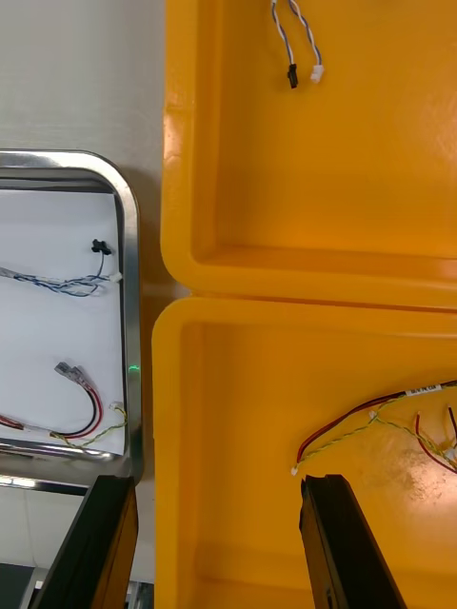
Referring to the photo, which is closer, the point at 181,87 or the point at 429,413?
the point at 181,87

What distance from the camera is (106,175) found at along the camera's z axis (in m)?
0.23

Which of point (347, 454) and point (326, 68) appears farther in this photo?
point (347, 454)

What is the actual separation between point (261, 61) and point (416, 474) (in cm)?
31.8

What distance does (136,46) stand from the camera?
0.781ft

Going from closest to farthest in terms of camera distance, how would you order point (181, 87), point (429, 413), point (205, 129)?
point (181, 87) < point (205, 129) < point (429, 413)

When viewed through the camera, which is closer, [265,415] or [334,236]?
[334,236]

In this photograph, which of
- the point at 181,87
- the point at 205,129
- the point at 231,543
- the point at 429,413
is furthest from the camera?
the point at 231,543

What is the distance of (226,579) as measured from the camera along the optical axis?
0.34 m

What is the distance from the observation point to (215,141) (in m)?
0.24

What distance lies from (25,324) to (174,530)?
189 mm

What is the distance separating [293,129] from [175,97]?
89 mm

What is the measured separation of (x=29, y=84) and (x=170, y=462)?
268 millimetres

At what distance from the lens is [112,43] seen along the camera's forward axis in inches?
9.41

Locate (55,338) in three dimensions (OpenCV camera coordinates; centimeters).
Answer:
(-13.0, 2.7, 29.4)

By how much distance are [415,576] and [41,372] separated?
35.9 centimetres

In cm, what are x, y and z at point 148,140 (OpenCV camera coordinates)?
(-4.9, -11.1, 25.3)

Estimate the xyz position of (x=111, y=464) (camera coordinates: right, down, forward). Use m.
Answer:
(-0.089, 0.132, 0.307)

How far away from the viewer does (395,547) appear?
12.28 inches

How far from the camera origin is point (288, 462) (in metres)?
0.30

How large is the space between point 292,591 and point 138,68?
0.44m

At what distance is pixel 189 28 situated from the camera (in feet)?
0.57

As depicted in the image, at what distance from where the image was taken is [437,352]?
265 millimetres
